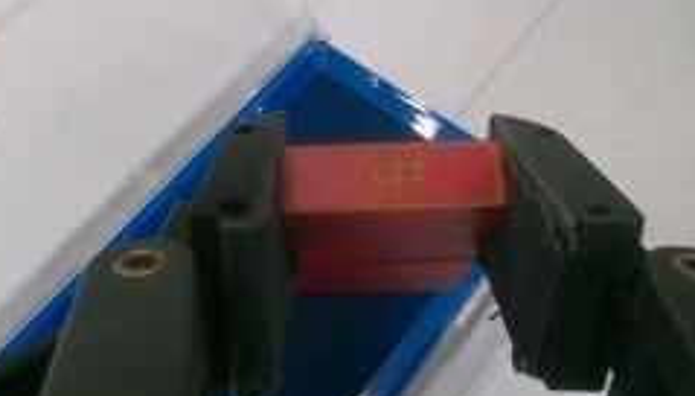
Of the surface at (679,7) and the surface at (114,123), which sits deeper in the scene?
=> The surface at (679,7)
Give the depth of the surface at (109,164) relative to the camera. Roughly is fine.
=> 0.19 m
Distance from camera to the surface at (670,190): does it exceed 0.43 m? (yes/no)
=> No
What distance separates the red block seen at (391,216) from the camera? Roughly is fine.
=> 0.10 m
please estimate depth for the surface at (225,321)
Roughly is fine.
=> 0.08 m
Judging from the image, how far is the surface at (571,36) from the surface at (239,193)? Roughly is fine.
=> 0.17 m
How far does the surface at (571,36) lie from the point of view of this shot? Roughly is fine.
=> 0.22 m
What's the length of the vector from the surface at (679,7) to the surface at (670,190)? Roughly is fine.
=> 0.08 m
